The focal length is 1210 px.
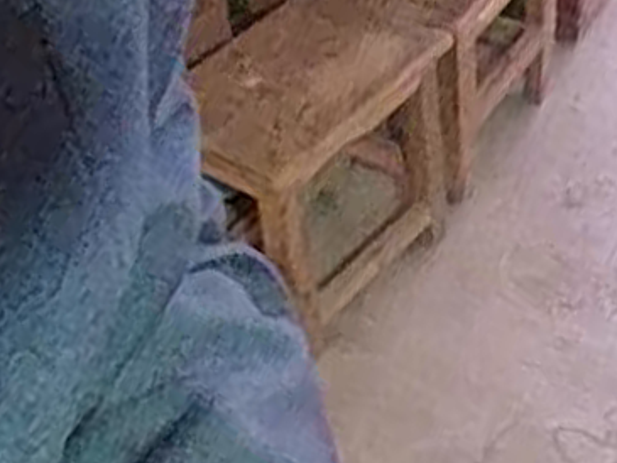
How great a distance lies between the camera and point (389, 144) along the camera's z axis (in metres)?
1.35

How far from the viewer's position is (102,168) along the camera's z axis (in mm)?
241

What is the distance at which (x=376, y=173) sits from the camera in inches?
54.34

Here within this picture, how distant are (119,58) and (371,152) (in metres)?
1.13

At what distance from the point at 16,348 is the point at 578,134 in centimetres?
138.9

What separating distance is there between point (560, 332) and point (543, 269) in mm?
95

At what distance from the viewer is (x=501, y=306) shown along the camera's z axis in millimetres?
1343

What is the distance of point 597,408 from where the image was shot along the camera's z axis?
47.42 inches

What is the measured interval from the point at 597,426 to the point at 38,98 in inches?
40.52

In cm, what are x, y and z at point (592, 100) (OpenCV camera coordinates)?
(37.8, -17.4, 158.7)

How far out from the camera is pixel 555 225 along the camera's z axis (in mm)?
1384

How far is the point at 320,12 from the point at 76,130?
103.0cm

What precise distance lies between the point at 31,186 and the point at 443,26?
102.9 centimetres

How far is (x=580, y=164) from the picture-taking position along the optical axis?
1497mm

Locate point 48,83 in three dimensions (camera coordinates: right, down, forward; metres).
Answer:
(-0.050, -0.028, 0.234)

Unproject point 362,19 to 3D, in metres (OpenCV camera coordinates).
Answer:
(0.054, -0.215, 1.216)

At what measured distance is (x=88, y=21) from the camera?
0.24m

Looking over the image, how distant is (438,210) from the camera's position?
1.44 m
